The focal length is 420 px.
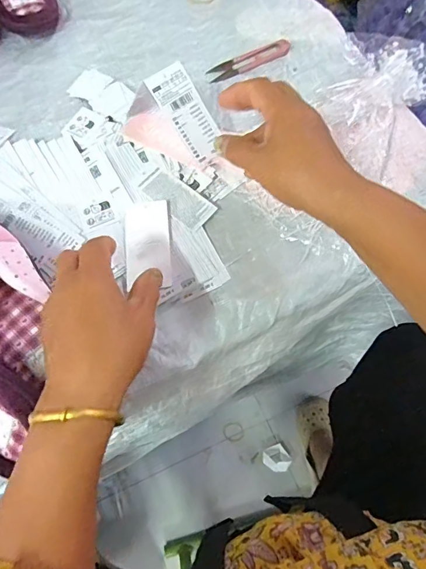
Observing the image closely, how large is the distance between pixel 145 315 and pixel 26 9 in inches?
17.41

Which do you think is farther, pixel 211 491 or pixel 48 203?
pixel 211 491

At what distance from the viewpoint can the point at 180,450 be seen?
855 mm

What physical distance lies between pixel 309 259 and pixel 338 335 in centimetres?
30.6

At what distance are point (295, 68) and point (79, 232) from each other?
32.3 cm

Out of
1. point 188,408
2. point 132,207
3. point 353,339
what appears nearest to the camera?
point 132,207

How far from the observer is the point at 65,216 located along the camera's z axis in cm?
44.3

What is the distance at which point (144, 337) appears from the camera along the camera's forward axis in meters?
0.307

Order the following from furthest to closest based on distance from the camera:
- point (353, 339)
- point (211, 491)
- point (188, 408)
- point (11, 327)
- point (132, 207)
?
point (211, 491) > point (353, 339) > point (188, 408) > point (132, 207) > point (11, 327)

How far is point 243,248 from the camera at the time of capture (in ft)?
1.410

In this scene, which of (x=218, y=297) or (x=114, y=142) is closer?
(x=218, y=297)

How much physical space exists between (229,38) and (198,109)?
0.167 m

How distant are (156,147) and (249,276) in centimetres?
18.1

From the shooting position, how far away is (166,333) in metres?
0.401

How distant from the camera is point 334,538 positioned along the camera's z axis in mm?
334

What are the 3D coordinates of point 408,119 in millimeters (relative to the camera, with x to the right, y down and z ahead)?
(218, -183, 470)

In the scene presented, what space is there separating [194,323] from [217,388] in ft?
0.354

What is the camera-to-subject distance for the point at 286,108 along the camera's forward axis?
32.6 cm

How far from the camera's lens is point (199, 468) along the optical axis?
83.6 cm

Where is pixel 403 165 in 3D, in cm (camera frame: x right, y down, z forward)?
(20.2, -12.6, 44.8)

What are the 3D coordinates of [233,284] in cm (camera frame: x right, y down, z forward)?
(2.0, 0.0, 41.5)

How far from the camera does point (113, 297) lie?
30.9 cm

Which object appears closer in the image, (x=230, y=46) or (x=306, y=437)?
(x=230, y=46)
